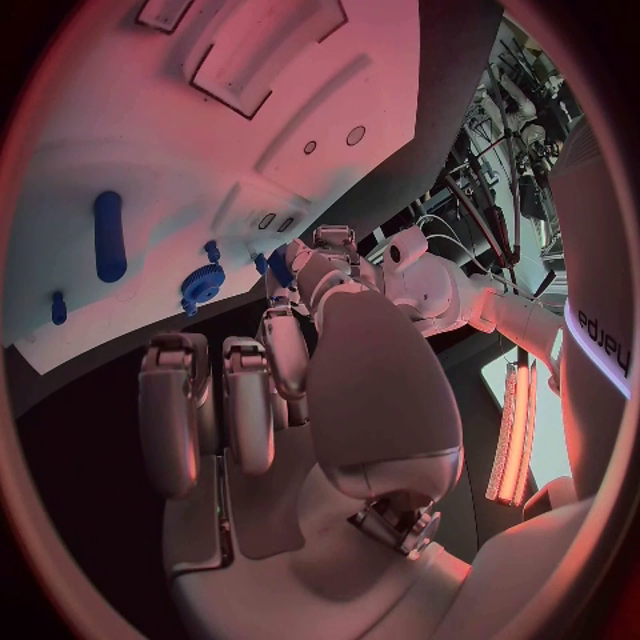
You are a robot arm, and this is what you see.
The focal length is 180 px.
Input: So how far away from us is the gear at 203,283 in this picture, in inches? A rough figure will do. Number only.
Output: 8
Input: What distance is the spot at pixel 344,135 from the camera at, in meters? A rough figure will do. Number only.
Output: 0.13
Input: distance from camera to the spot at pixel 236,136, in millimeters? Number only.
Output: 89
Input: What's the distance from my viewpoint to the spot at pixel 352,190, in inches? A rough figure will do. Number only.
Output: 10
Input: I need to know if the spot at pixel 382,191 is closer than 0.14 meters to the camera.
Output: no
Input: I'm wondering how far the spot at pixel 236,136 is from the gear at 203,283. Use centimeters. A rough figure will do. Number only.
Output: 16
